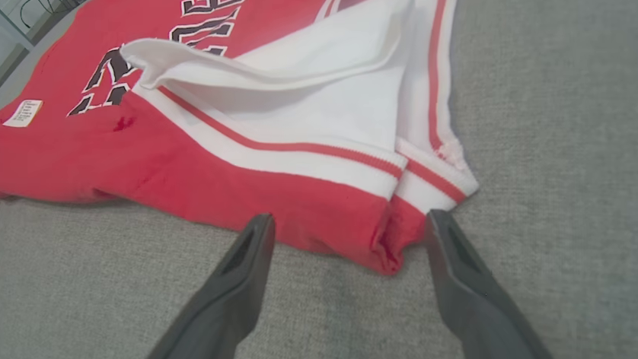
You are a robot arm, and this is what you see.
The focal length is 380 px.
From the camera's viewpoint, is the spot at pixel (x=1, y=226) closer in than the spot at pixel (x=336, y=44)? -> Nope
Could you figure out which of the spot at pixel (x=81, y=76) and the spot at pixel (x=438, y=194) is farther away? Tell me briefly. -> Looks like the spot at pixel (x=81, y=76).
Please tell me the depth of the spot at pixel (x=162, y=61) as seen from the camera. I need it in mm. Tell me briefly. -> About 153 mm from the camera.
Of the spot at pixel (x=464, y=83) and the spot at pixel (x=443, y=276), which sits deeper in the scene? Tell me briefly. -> Probably the spot at pixel (x=464, y=83).
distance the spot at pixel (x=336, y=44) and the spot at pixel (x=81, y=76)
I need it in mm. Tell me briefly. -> It comes to 257 mm.
